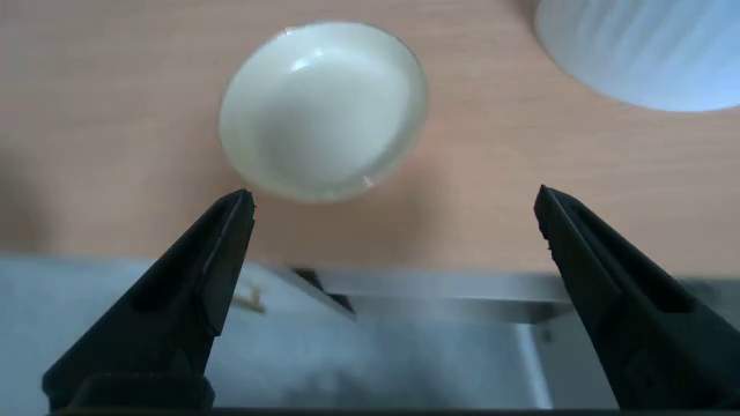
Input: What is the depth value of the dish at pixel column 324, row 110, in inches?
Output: Roughly 11.0 in
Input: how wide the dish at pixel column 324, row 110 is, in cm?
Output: Roughly 14.3 cm
